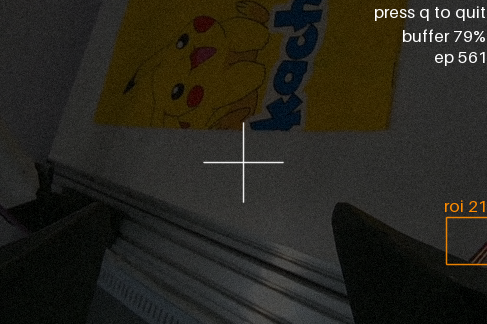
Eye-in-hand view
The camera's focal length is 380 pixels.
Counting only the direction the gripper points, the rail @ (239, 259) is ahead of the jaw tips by 4.2 inches.
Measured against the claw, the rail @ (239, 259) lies right.
